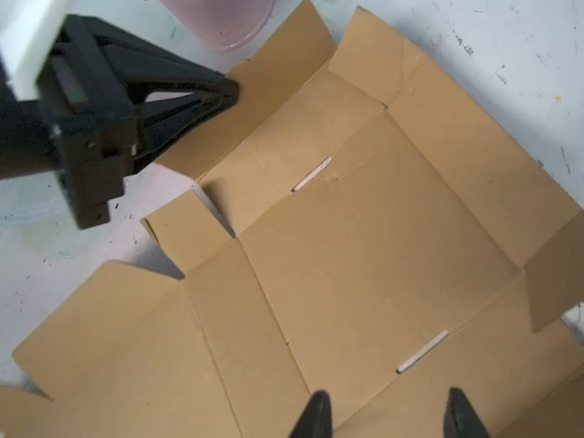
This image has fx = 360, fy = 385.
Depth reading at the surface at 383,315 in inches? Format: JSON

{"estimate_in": 9.1}

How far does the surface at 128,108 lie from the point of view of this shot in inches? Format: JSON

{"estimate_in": 6.9}

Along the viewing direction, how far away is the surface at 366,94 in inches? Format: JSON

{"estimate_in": 10.5}

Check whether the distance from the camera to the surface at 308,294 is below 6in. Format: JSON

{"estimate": false}

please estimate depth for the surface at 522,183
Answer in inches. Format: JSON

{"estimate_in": 7.2}

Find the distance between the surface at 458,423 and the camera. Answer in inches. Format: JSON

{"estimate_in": 2.9}

